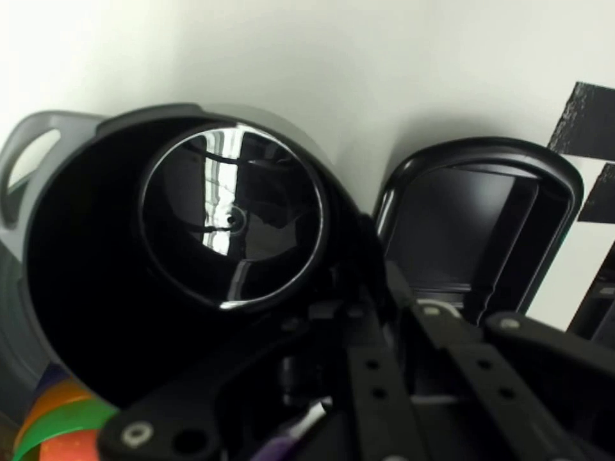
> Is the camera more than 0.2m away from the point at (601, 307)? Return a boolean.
true
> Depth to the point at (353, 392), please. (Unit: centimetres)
approx. 9.0cm
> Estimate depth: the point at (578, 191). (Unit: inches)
approx. 13.1in
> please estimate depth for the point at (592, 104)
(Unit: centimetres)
approx. 34.1cm
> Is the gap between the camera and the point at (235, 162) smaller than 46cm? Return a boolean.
true
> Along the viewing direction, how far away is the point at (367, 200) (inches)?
approx. 12.9in
